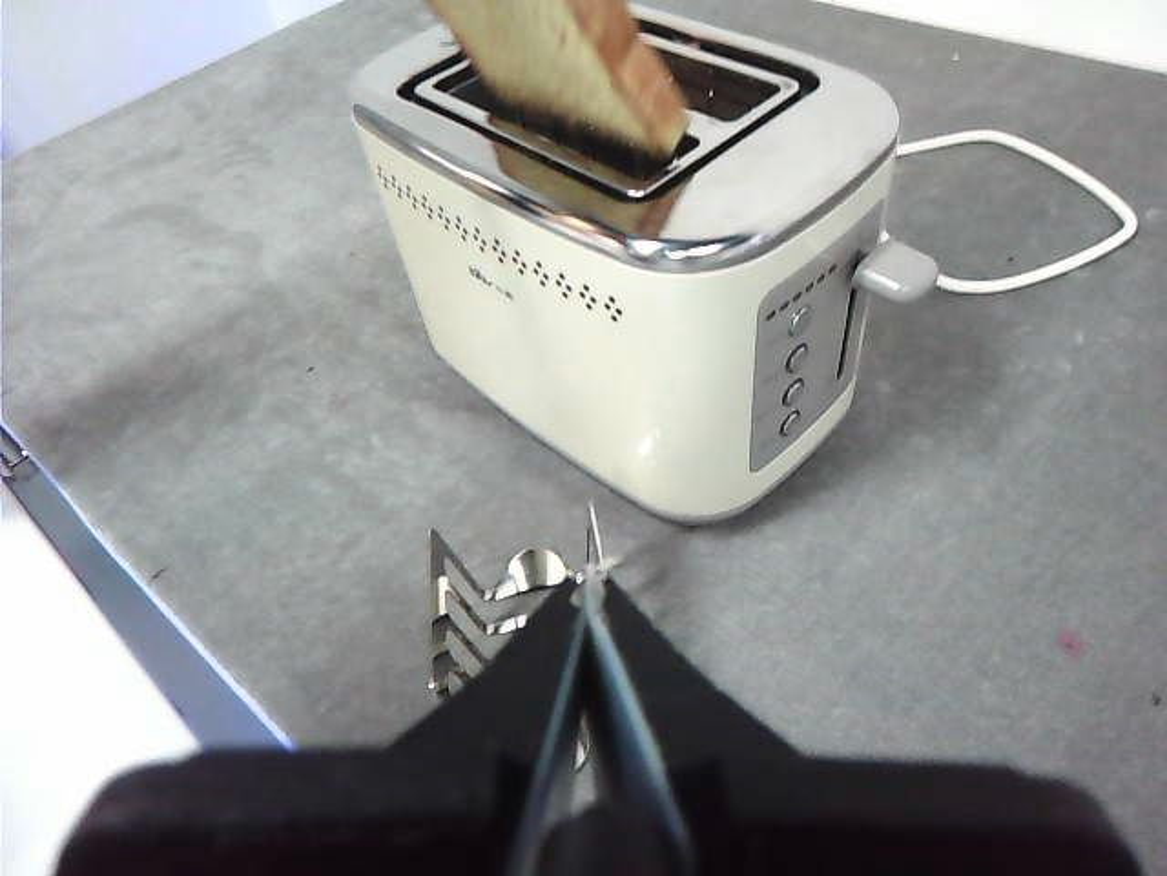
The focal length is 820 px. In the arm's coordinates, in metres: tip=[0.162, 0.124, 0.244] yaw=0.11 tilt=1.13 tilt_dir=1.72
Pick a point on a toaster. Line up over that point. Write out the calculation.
Toaster: at (662, 314)
Going straight down, the gripper lands: below the image
Gap right in the image ≈ 0.019 m
Gap up in the image ≈ 0.172 m
Image right, in the arm's axes = (cos(yaw), sin(yaw)) = (cos(0.11), sin(0.11)) = (0.994, 0.110)
Image up, in the arm's axes = (-sin(yaw), cos(yaw)) = (-0.110, 0.994)
Move = gap right * image right + gap up * image up = 0.019 * (0.994, 0.110) + 0.172 * (-0.110, 0.994) = (0.000, 0.173) m
Goal = tip + move = (0.162, 0.124) + (0.000, 0.173) = (0.162, 0.297) m
Length of the move = sqrt(0.000^2 + 0.173^2) = 0.173 m
Lined up already (within 0.02 m)? 0.173 >= 0.02, so no
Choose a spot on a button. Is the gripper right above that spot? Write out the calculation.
Button: at (799, 320)
Going straight down, the gripper lands: below the image
Gap right in the image ≈ 0.076 m
Gap up in the image ≈ 0.192 m
Image right, in the arm's axes = (cos(yaw), sin(yaw)) = (cos(0.11), sin(0.11)) = (0.994, 0.110)
Image up, in the arm's axes = (-sin(yaw), cos(yaw)) = (-0.110, 0.994)
Move = gap right * image right + gap up * image up = 0.076 * (0.994, 0.110) + 0.192 * (-0.110, 0.994) = (0.054, 0.199) m
Goal = tip + move = (0.162, 0.124) + (0.054, 0.199) = (0.216, 0.323) m
Length of the move = sqrt(0.054^2 + 0.199^2) = 0.206 m
Lined up (within 0.02 m)? 0.206 >= 0.02, so no
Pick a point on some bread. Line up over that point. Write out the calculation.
Bread: at (573, 62)
Going straight down, the gripper lands: below the image
Gap right in the image ≈ -0.010 m
Gap up in the image ≈ 0.226 m
Image right, in the arm's axes = (cos(yaw), sin(yaw)) = (cos(0.11), sin(0.11)) = (0.994, 0.110)
Image up, in the arm's axes = (-sin(yaw), cos(yaw)) = (-0.110, 0.994)
Move = gap right * image right + gap up * image up = -0.010 * (0.994, 0.110) + 0.226 * (-0.110, 0.994) = (-0.035, 0.224) m
Goal = tip + move = (0.162, 0.124) + (-0.035, 0.224) = (0.127, 0.348) m
Length of the move = sqrt((-0.035)^2 + 0.224^2) = 0.227 m
Lined up already (within 0.02 m)? 0.227 >= 0.02, so no
